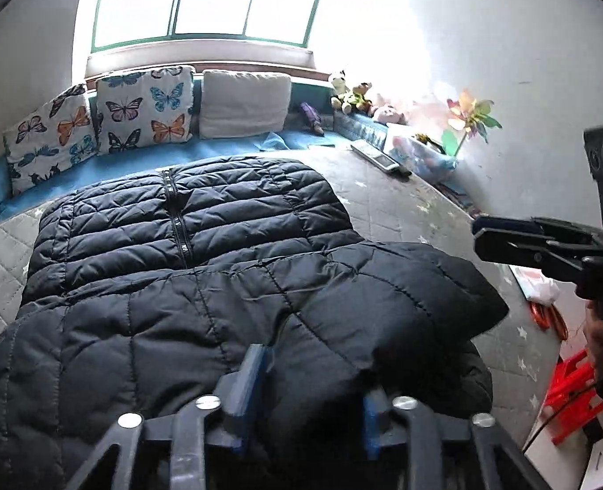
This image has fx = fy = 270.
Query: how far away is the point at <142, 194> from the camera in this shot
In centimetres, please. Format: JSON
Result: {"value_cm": 33.6}
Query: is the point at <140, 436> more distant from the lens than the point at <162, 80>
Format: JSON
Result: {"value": false}
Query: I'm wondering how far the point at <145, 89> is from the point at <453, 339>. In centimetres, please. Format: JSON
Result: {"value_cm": 181.5}
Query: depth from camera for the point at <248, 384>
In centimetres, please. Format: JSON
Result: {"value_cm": 8.7}
